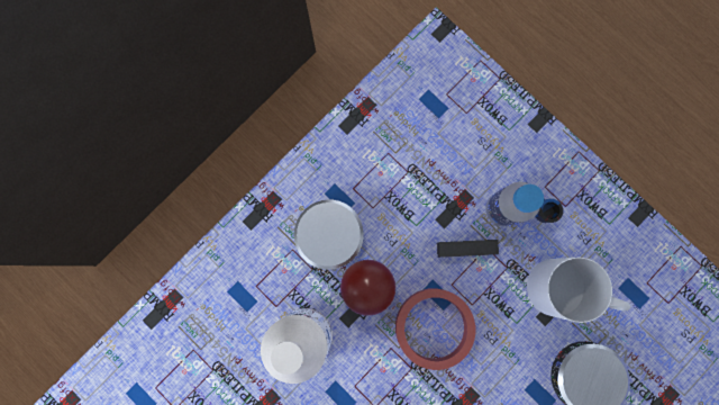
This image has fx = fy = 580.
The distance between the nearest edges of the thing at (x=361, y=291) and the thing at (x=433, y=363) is 1.6 centimetres.
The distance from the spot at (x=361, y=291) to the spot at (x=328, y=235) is 8.3 centimetres.
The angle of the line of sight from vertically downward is 6 deg.
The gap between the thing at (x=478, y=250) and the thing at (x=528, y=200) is 1.9 centimetres.
